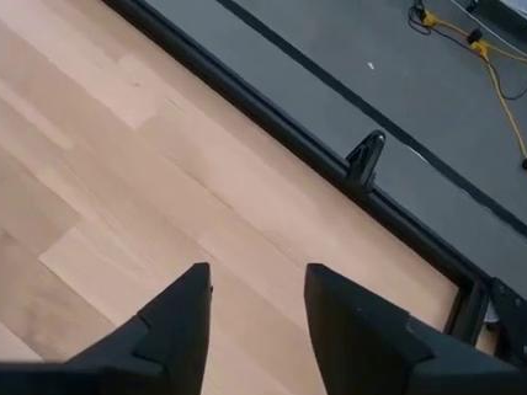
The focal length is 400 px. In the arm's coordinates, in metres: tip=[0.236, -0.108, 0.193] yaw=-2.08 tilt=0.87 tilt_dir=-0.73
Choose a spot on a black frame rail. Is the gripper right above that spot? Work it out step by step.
Black frame rail: pixel (349, 174)
Where the gripper would land: (165, 378)
Gap right in the image ≈ 0.174 m
Gap up in the image ≈ 0.203 m
Image right, in the arm's axes = (cos(yaw), sin(yaw)) = (cos(-2.08), sin(-2.08)) = (-0.487, -0.873)
Image up, in the arm's axes = (-sin(yaw), cos(yaw)) = (0.873, -0.487)
Move = gap right × image right + gap up × image up = 0.174 × (-0.487, -0.873) + 0.203 × (0.873, -0.487) = (0.092, -0.251) m
Goal = tip + move = (0.236, -0.108) + (0.092, -0.251) = (0.328, -0.359) m
Length of the move = √(0.092² + (-0.251)²) = 0.267 m
Lined up (within 0.02 m)? 0.267 ≥ 0.02, so no
